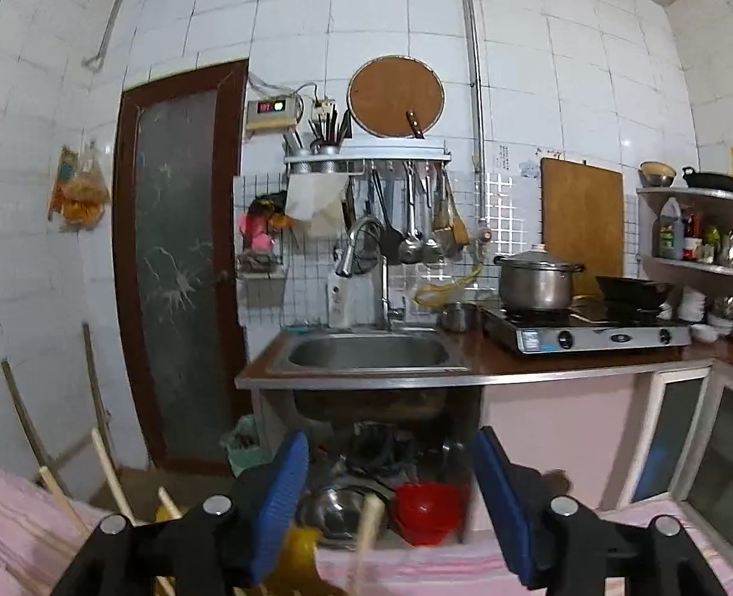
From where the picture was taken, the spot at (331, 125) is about 4.2 ft away.
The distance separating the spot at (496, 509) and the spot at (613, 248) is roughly 5.5 ft.
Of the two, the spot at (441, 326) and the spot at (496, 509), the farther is the spot at (441, 326).
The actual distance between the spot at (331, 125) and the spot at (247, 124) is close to 1.1 ft.
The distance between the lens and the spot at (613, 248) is 4.5 ft.
